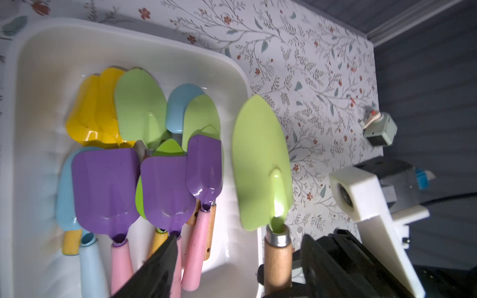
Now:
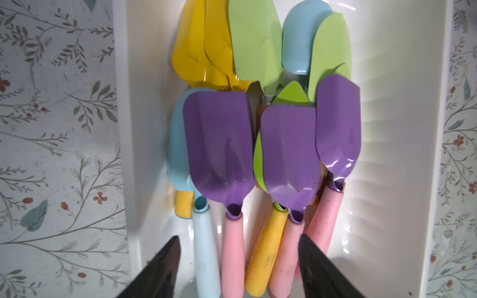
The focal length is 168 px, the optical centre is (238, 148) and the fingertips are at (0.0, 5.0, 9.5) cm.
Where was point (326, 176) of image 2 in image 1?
[199, 203]
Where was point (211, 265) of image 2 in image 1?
[98, 292]
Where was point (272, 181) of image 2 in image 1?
[150, 211]
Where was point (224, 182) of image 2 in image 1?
[108, 217]
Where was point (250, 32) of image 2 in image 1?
[133, 108]
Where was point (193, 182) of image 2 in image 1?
[78, 221]
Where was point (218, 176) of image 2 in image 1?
[103, 214]
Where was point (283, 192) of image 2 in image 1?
[160, 218]
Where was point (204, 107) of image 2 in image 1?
[91, 162]
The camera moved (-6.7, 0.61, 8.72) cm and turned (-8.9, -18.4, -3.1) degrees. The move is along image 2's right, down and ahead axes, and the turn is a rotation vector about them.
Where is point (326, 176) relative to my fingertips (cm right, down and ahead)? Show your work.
Same point in image 1: (199, 203)
Lens distortion: small
Without the rotation = (199, 203) rotated by (8.9, 18.4, 3.1) degrees = (252, 174)
Shift in x = 252 − 326 = -74 px
Pixels from centre = 252 − 238 = 14 px
Depth = (focal length × move right − pixels from centre × move ahead) / shift = (168 × (-6.7) − 14 × 8.72) / (-74) = (-1125.6 − 122.08) / (-74) = -1247.68 / (-74) = 16.9 cm
Right of the camera = (x − centre x) × depth / focal length = (326 − 238) × 16.9 / 168 = 8.9 cm
Down from the camera = (y − centre y) × depth / focal length = (176 − 148) × 16.9 / 168 = 2.8 cm
From the fingertips = (right, down, depth) − fingertips = (8.9, 2.8, 16.9) − (0.0, 5.0, 9.5) = (8.9, -2.2, 7.4) cm
Would closing now pinch that exact spot? no
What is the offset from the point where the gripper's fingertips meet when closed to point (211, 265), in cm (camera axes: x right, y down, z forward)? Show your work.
Same point in image 1: (98, 292)
Lens distortion: small
Without the rotation = (98, 292) rotated by (8.9, 18.4, 3.1) degrees = (176, 228)
Shift in y = 228 − 265 = -37 px
Pixels from centre = 228 − 148 = 80 px
Depth = (focal length × move down − pixels from centre × move ahead) / shift = (168 × 0.61 − 80 × 8.72) / (-37) = (102.48 − 697.6) / (-37) = -595.12 / (-37) = 16.1 cm
Right of the camera ≈ -2.6 cm
Down from the camera ≈ 10.5 cm
From the fingertips = (right, down, depth) − fingertips = (-2.6, 10.5, 16.1) − (0.0, 5.0, 9.5) = (-2.6, 5.5, 6.6) cm
Would closing now pinch that exact spot? no
